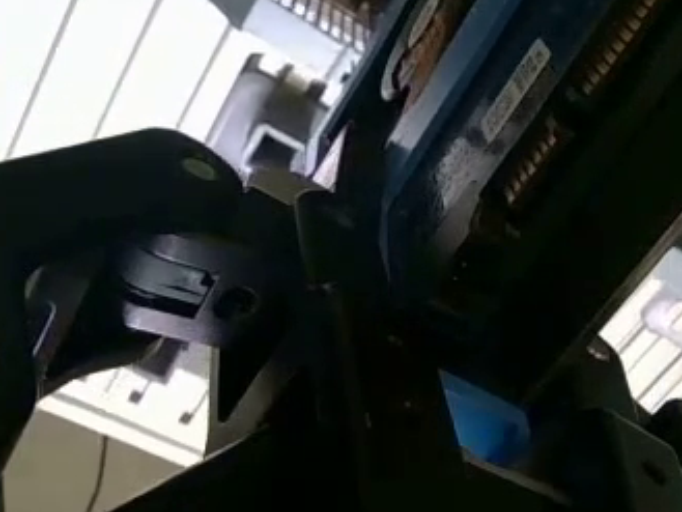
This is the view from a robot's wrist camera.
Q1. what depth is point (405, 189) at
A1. 5.2 in

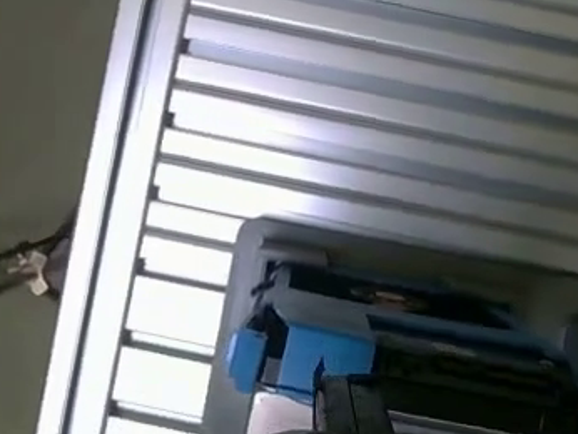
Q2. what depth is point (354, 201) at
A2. 13.7 in

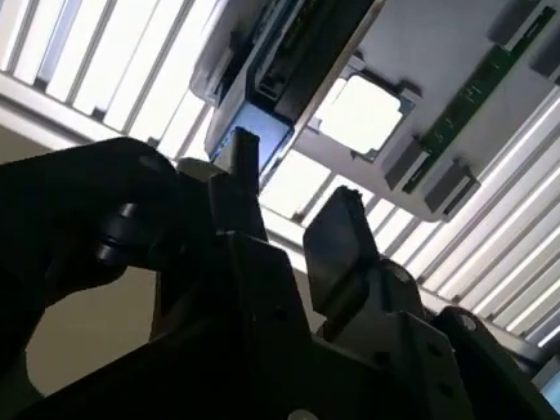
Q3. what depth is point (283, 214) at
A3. 14.9 in

